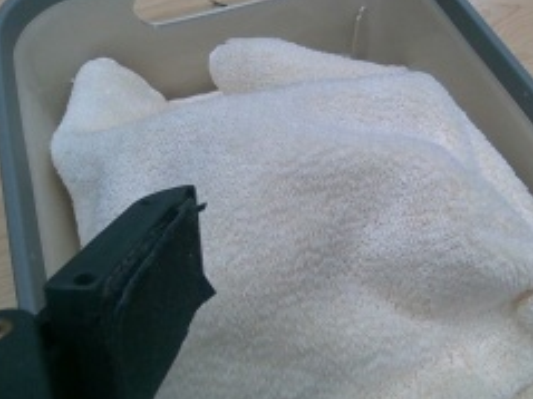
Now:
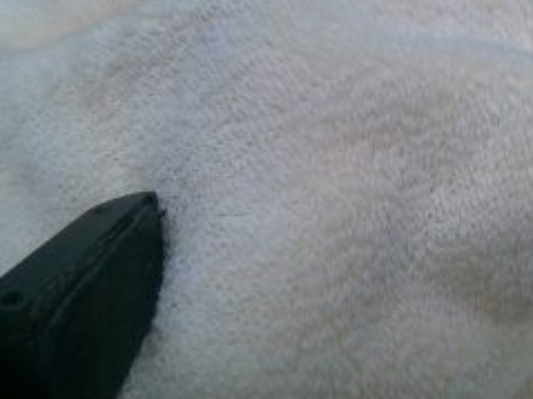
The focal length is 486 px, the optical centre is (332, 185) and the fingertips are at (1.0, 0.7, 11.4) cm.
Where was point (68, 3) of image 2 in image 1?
[129, 107]
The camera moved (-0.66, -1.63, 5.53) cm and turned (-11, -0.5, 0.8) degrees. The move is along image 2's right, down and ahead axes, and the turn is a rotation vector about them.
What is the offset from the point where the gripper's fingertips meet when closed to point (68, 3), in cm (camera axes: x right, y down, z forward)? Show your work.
Match in image 1: (129, 107)
Lens distortion: small
With the camera's turn undone = (129, 107) rotated by (11, 0.5, -0.8) degrees = (122, 11)
Shift in x = 122 - 68 = 54 px
Pixels from centre = 122 - 332 = -210 px
Depth = (focal length · move right - pixels from centre · move ahead) / shift = (486 · (-0.66) - (-210) · 5.53) / 54 = (-320.76 - (-1161.3)) / 54 = 840.54 / 54 = 15.6 cm
Right of the camera = (x - centre x) · depth / focal length = (68 - 332) · 15.6 / 486 = -8.5 cm
Down from the camera = (y - centre y) · depth / focal length = (3 - 185) · 15.6 / 486 = -5.8 cm
Offset = (right, down, depth) - fingertips = (-8.5, -5.8, 15.6) - (1.0, 0.7, 11.4) = (-9.5, -6.5, 4.2) cm
Is that point where the fingertips would close? no
